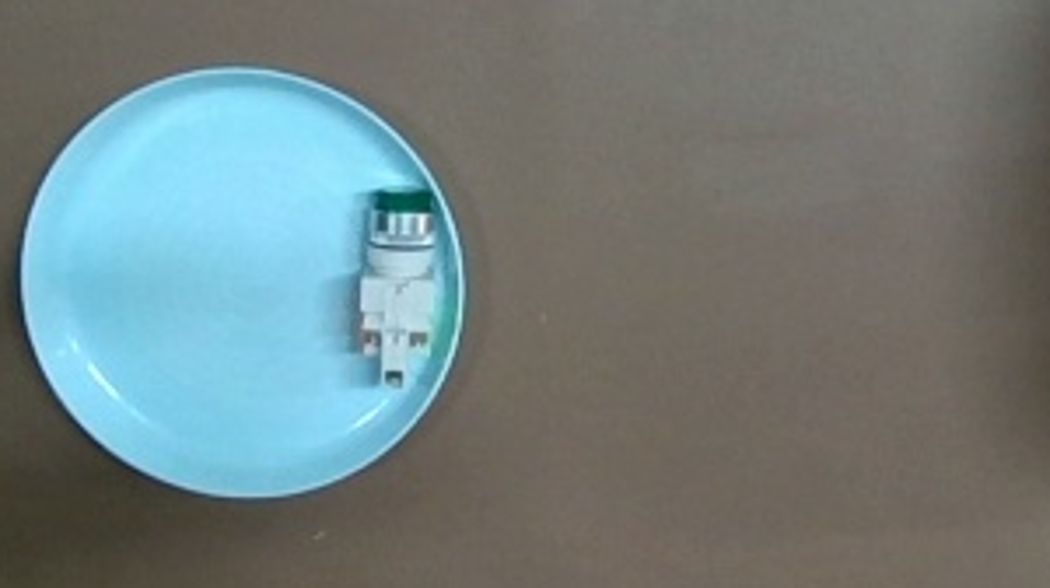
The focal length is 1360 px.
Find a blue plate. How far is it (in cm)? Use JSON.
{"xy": [197, 218], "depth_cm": 58.0}
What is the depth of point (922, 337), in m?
0.60
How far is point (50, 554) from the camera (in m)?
0.60
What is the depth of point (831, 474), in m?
0.61
